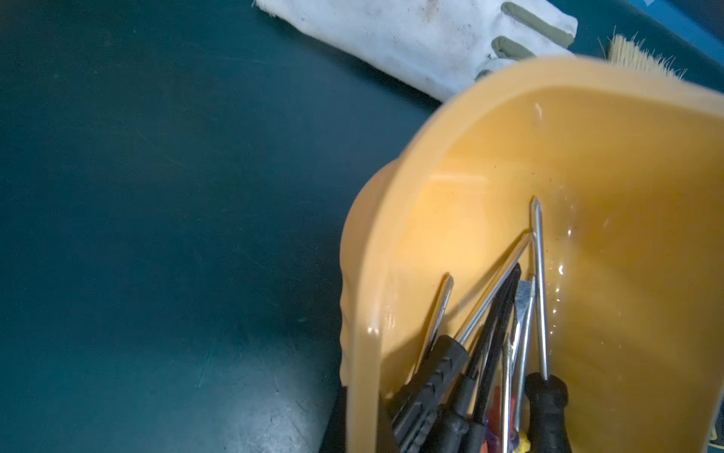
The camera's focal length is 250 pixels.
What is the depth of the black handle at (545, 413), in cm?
12.5
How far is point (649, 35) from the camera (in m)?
0.26
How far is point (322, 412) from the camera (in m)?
0.14
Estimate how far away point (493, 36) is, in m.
0.19
